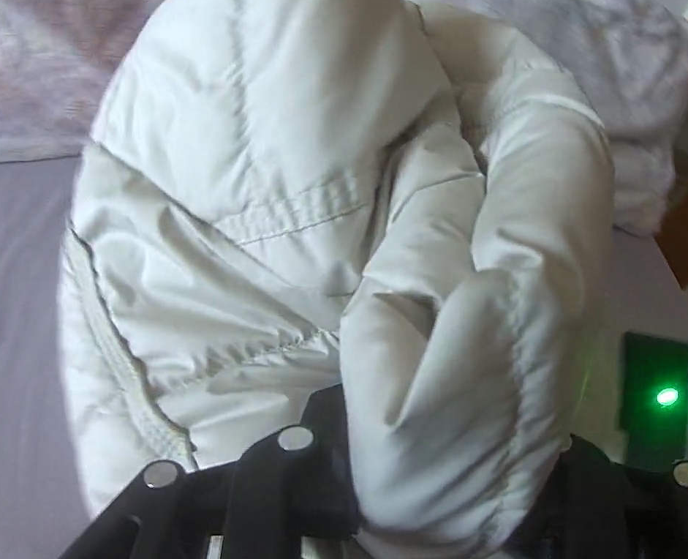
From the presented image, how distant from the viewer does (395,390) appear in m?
0.07

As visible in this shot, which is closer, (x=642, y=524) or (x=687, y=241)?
(x=642, y=524)

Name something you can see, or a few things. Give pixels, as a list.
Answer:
- puffy white jacket (254,179)
- crumpled pink blanket (13,11)

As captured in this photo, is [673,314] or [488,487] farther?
[673,314]

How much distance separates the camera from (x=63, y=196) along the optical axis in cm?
33.0

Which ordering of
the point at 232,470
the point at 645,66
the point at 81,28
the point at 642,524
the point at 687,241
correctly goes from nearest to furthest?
the point at 642,524
the point at 232,470
the point at 81,28
the point at 645,66
the point at 687,241

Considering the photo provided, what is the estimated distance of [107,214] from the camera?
0.18 metres

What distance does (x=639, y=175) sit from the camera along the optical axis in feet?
1.67

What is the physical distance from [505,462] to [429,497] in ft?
0.05

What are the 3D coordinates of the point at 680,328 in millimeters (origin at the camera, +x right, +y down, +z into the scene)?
(421, 73, 455)

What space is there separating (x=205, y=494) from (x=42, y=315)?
276mm

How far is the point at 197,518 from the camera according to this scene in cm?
7.1

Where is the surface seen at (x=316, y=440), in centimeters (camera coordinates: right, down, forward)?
(-0.6, 3.0, 8.1)

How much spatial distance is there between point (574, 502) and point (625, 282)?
51.6cm

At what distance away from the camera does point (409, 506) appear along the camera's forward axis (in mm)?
71

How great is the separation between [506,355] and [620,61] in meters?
0.53

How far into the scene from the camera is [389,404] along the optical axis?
0.07 meters

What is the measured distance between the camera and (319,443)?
0.264 feet
